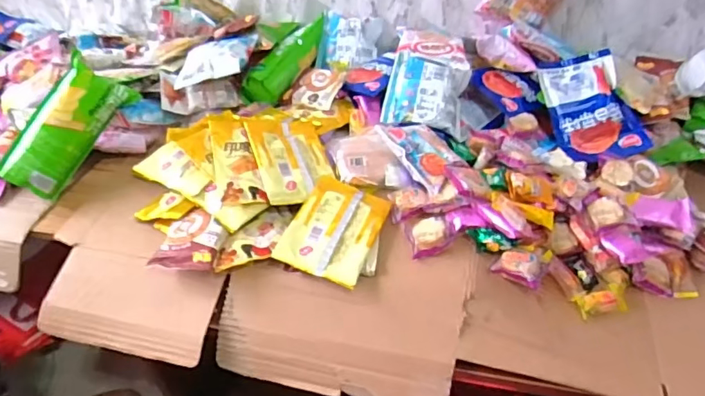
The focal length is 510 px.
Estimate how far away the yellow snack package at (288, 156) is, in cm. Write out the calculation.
Opposite edges: (271, 118), (298, 204)
Actual size ≈ 12.4 cm
Size in the image = sqrt((298 - 271)^2 + (204 - 118)^2) = 90 px
Distance = focal length * actual size / size in the image = 510 * 12.4 / 90 = 70.3 cm
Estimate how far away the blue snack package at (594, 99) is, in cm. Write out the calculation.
Opposite edges: (591, 52), (622, 157)
Actual size ≈ 16.0 cm
Size in the image = sqrt((622 - 591)^2 + (157 - 52)^2) = 109 px
Distance = focal length * actual size / size in the image = 510 * 16.0 / 109 = 74.9 cm
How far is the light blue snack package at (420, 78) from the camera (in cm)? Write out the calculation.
Opposite edges: (440, 33), (421, 124)
Actual size ≈ 14.8 cm
Size in the image = sqrt((440 - 421)^2 + (124 - 33)^2) = 93 px
Distance = focal length * actual size / size in the image = 510 * 14.8 / 93 = 81.2 cm
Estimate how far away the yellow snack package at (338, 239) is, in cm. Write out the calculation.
Opposite edges: (354, 186), (312, 275)
Actual size ≈ 12.1 cm
Size in the image = sqrt((354 - 312)^2 + (275 - 186)^2) = 98 px
Distance = focal length * actual size / size in the image = 510 * 12.1 / 98 = 63.0 cm
